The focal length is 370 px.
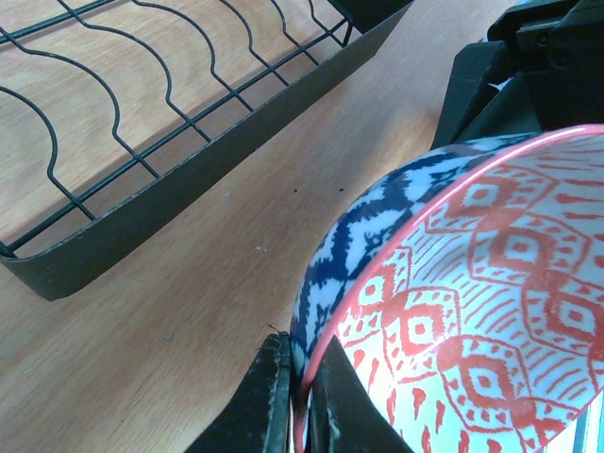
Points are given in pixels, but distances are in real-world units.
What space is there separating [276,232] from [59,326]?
0.385ft

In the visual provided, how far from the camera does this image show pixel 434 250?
0.124 meters

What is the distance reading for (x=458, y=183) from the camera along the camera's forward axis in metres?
0.067

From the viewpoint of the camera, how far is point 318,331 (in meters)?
0.071

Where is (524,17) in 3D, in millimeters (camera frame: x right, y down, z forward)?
(87, -79, 141)

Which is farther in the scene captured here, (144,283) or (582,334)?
(144,283)

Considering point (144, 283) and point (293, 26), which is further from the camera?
point (293, 26)

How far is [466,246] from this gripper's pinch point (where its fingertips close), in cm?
6.9

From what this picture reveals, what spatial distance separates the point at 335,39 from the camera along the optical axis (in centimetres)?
30.5

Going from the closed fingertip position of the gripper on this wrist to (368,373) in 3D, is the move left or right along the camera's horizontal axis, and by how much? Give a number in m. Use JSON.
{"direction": "right", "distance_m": 0.023}

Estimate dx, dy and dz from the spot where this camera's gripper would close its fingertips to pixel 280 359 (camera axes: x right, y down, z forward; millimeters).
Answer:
(-4, -6, -20)

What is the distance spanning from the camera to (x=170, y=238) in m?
0.198

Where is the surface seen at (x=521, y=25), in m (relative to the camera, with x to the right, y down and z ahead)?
(0.084, -0.075, 0.139)

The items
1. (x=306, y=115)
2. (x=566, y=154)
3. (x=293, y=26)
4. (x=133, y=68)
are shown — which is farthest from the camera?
(x=293, y=26)

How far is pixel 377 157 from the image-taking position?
0.277 m

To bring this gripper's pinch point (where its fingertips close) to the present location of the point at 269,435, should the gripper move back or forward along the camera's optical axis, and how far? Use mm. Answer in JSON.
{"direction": "back", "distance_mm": 44}

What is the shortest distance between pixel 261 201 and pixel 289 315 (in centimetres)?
7.0

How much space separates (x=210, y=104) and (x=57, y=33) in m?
0.096

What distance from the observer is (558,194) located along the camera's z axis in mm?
108

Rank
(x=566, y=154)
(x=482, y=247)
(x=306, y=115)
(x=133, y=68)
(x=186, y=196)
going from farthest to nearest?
(x=306, y=115), (x=133, y=68), (x=186, y=196), (x=482, y=247), (x=566, y=154)

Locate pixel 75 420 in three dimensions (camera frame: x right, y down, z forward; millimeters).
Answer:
(-94, 83, 154)

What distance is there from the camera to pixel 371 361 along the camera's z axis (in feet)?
0.407

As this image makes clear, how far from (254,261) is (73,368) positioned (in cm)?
9.8

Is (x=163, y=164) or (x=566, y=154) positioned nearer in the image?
(x=566, y=154)

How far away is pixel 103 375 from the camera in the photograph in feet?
0.537

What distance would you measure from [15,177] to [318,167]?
0.558ft

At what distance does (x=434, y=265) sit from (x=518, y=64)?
79mm
